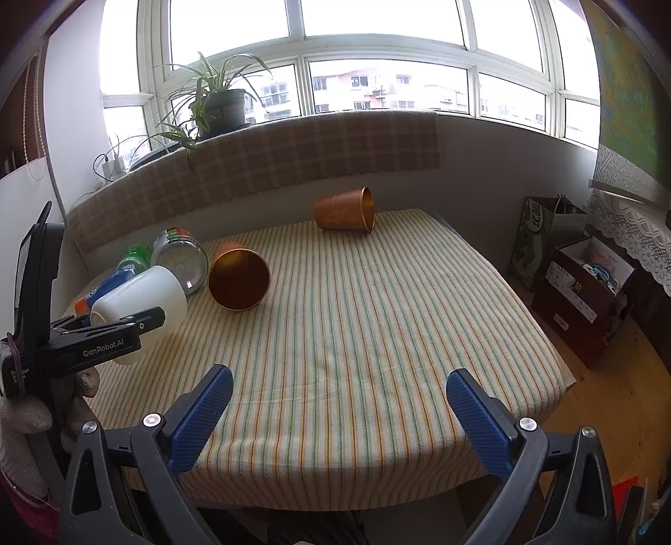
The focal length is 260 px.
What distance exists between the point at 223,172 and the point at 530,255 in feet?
2.56

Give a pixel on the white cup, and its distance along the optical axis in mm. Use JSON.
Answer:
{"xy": [139, 302], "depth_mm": 187}

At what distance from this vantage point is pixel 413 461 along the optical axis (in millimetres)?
148

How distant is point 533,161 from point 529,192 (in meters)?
0.09

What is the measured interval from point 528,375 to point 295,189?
1.574 feet

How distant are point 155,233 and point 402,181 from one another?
55.8 cm

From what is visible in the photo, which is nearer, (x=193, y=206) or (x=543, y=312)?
(x=193, y=206)

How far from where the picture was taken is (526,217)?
1.798 feet

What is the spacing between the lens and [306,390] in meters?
0.20

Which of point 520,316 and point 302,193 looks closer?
point 520,316

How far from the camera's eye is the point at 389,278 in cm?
30.8

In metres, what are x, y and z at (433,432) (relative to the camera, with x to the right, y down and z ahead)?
(0.070, 0.102, 0.158)

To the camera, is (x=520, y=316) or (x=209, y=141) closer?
(x=520, y=316)

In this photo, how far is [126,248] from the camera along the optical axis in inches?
18.83

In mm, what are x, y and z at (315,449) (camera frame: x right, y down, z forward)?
(-15, 114, 160)

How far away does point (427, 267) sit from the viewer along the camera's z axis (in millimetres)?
315

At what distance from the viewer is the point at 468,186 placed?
1.664 feet

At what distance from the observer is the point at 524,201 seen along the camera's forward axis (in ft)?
1.78
